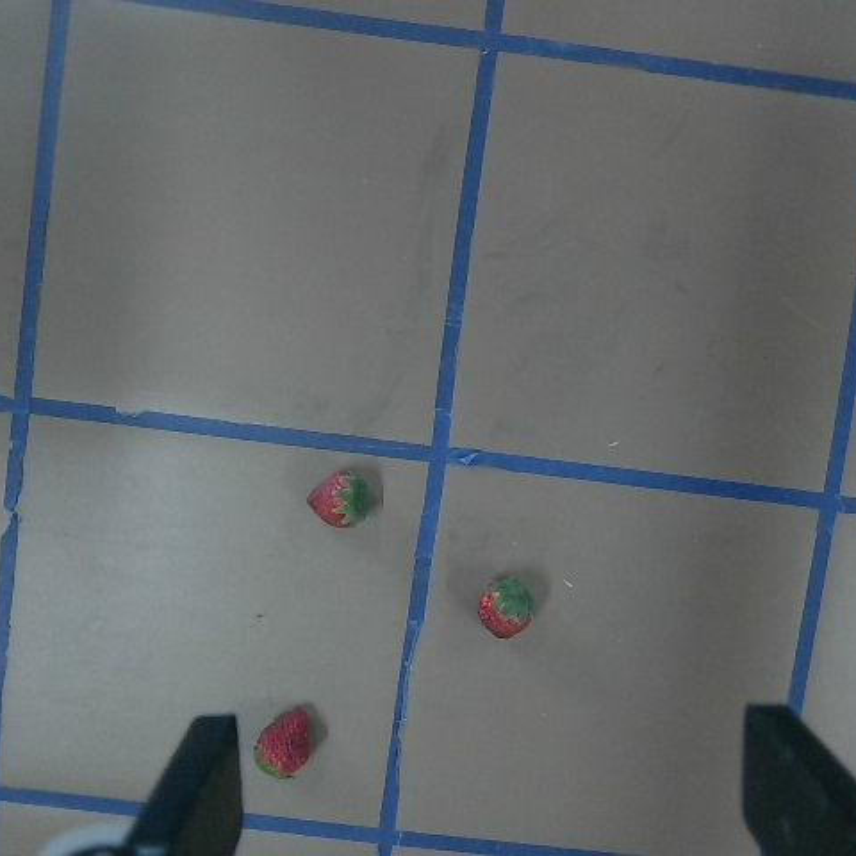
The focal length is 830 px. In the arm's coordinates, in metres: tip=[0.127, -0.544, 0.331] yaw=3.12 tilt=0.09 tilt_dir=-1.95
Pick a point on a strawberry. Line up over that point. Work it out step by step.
Strawberry: pixel (505, 607)
Going straight down, the gripper lands at: (433, 517)
Error right in the picture ≈ 0.039 m
Error up in the picture ≈ -0.048 m
Picture right, in the arm's axes = (cos(yaw), sin(yaw)) = (cos(3.12), sin(3.12)) = (-1.000, 0.022)
Picture up, in the arm's axes = (-sin(yaw), cos(yaw)) = (-0.022, -1.000)
Move = error right · picture right + error up · picture up = 0.039 · (-1.000, 0.022) + (-0.048) · (-0.022, -1.000) = (-0.038, 0.049) m
Target = tip + move = (0.127, -0.544) + (-0.038, 0.049) = (0.089, -0.495) m
Length of the move = √((-0.038)² + 0.049²) = 0.062 m
Lined up already (within 0.02 m)? 0.062 ≥ 0.02, so no
